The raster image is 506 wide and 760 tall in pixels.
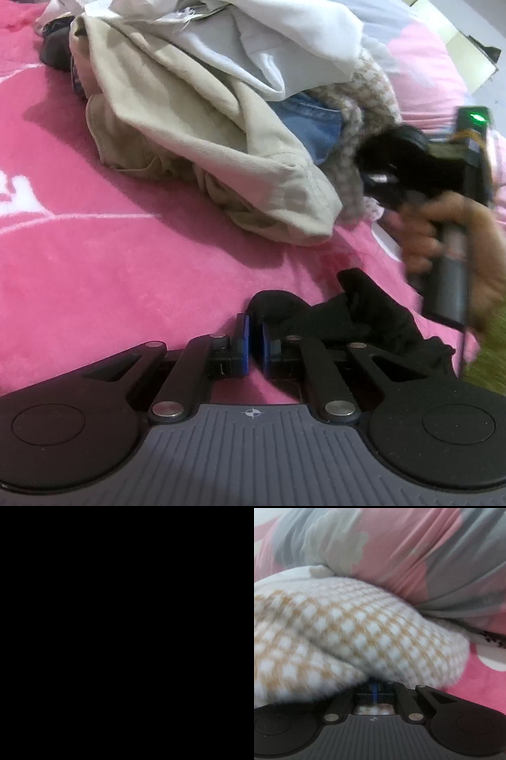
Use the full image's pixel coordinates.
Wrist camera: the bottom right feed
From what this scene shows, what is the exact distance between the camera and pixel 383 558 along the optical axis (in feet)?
0.455

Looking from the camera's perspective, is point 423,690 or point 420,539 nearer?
point 423,690

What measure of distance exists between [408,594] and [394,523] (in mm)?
90

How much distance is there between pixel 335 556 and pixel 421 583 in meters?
0.104

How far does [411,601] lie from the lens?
0.186m

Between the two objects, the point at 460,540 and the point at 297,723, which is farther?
the point at 460,540

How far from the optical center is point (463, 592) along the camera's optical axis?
5.72 inches

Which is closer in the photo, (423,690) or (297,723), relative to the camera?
(297,723)

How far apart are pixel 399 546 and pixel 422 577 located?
43 mm

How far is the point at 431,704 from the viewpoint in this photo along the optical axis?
6.6cm

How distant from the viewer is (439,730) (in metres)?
0.045

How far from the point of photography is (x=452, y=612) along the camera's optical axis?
18.1 centimetres

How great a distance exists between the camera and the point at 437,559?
0.123 metres

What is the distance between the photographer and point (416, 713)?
6.0cm

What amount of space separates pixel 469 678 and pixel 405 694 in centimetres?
13.7

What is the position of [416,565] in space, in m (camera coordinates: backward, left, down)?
(-0.136, -0.039, -0.072)

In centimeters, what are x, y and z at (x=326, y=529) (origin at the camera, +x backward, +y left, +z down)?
(-12.3, 5.8, -11.8)
